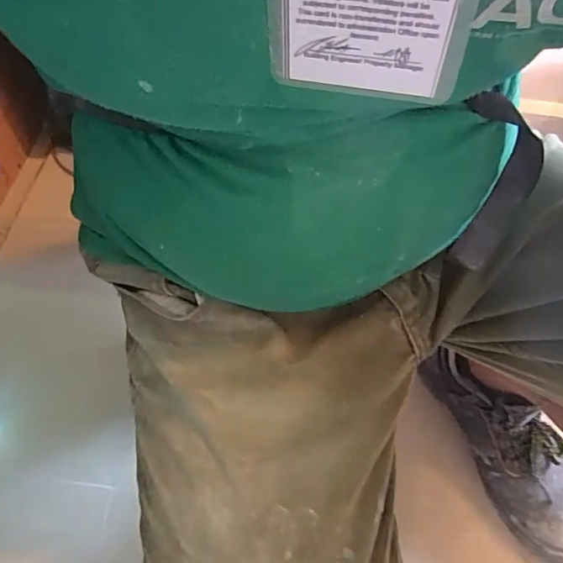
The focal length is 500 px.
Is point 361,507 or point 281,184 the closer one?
point 281,184

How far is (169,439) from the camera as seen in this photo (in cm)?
36.6

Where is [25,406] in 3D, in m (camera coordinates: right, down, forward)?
(-0.376, 0.175, 0.775)

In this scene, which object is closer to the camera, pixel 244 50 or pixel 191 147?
pixel 244 50

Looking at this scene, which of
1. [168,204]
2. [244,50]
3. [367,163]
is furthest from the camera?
[168,204]

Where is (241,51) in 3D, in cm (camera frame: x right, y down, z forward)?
(-1.5, -8.7, 17.8)

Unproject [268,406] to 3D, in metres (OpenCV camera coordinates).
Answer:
(-0.009, 0.081, 0.358)

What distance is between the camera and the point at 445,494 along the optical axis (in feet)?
2.174

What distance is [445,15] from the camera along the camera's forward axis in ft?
0.507

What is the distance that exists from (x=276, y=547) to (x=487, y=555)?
392 mm

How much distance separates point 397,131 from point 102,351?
0.693 meters

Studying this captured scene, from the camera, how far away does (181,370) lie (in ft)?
1.223

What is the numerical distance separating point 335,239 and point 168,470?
8.02 inches

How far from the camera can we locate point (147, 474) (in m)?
0.386

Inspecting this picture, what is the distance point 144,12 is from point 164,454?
0.296 meters

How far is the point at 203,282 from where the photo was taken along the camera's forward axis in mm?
324

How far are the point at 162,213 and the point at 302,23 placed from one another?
0.531 feet

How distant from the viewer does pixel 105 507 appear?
2.125ft

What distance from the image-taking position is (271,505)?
1.139 feet

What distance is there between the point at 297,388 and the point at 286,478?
0.183 ft

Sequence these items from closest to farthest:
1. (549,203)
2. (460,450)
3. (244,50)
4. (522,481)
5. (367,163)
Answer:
(244,50), (367,163), (549,203), (522,481), (460,450)

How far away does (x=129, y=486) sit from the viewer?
2.151 ft

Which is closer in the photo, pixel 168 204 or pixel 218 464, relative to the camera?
pixel 168 204
